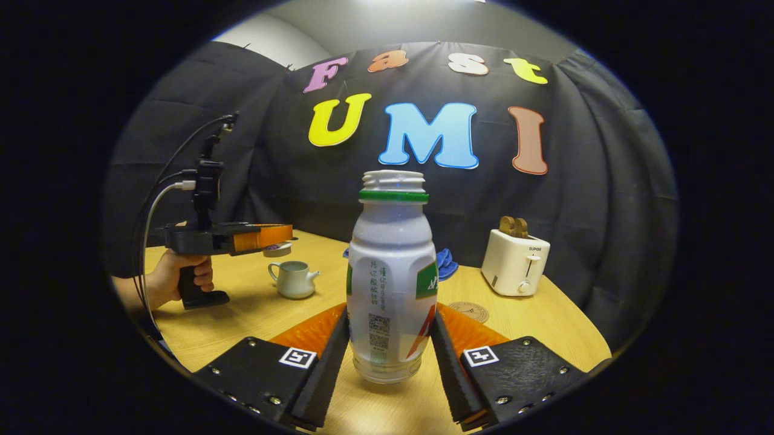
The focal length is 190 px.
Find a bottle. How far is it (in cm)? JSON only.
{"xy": [393, 267], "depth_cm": 8.5}
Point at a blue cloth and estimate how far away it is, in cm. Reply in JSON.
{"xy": [447, 266], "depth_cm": 56.8}
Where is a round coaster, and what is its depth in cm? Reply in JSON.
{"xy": [468, 309], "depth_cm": 34.4}
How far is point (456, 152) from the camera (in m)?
0.60
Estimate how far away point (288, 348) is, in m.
0.06
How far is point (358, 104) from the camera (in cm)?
68.7
